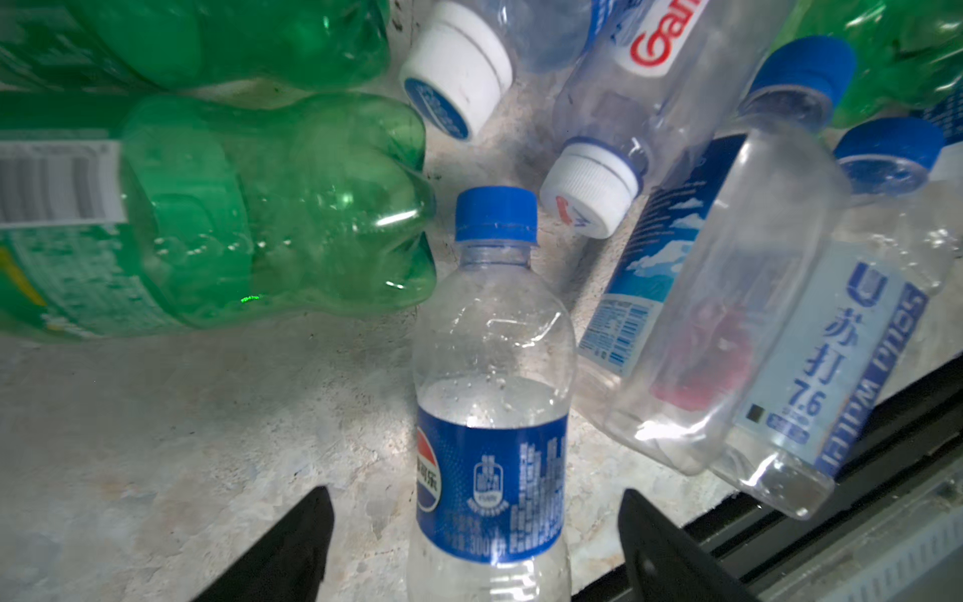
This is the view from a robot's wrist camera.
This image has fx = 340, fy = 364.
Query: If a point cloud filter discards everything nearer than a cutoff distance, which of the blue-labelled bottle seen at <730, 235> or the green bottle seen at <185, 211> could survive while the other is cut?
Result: The blue-labelled bottle.
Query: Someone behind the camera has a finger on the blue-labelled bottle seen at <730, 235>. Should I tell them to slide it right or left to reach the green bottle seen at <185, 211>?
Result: Left.
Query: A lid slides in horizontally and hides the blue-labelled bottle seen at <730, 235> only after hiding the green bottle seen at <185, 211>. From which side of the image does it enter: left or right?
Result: Left.
